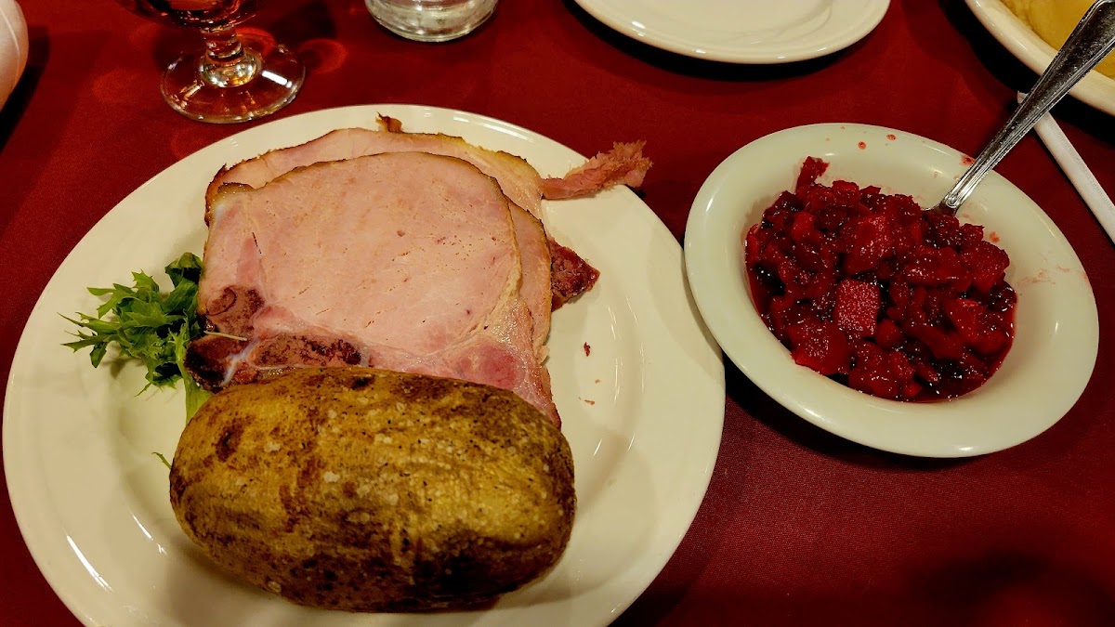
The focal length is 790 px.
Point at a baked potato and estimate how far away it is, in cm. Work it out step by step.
Position in the image: (374, 488)
Edges: (171, 475), (572, 501)
Size in pixels = √((572 − 171)² + (501 − 475)²) = 402 px
Real size ≈ 12.4 cm
Distance = focal length × real size ÷ size in pixels = 790 × 12.4 ÷ 402 = 24.4 cm
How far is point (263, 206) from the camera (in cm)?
33.1
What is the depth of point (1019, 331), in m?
0.32
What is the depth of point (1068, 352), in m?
0.30
